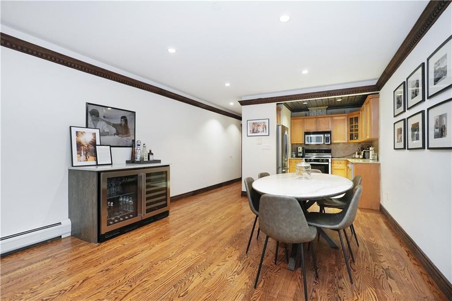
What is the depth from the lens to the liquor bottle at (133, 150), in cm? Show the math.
Edges: (133, 139), (132, 161)
Actual size across the line of sight: about 36.3 cm
Apparent size = sqrt((133 - 132)^2 + (161 - 139)^2) = 22 px
Focal length: about 200 px
Depth = focal length * actual size / apparent size = 200 * 36.3 / 22 = 330.0 cm
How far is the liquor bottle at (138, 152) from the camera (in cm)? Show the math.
Edges: (138, 140), (138, 161)
Actual size across the line of sight: about 34.9 cm
Apparent size = 161 - 140 = 21 px
Depth = focal length * actual size / apparent size = 200 * 34.9 / 21 = 332.4 cm
